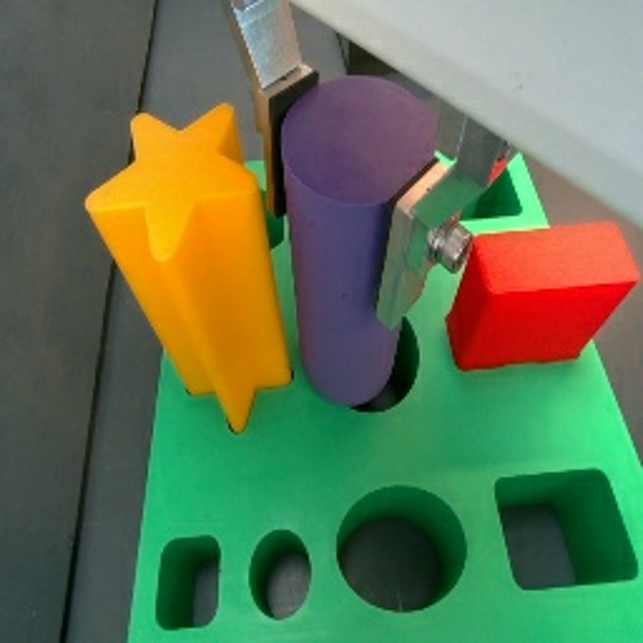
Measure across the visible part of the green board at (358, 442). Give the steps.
Actual size ≈ 22.7 cm
Edge pixels: (154, 442), (629, 442)
Apparent size = 629 - 154 = 475 px
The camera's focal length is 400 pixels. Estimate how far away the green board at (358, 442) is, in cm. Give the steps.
Depth = focal length * actual size / apparent size = 400 * 22.7 / 475 = 19.1 cm
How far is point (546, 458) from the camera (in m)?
0.181
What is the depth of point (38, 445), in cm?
22.2
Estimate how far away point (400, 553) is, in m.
0.210
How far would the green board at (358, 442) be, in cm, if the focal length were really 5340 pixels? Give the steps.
Depth = focal length * actual size / apparent size = 5340 * 22.7 / 475 = 255.2 cm
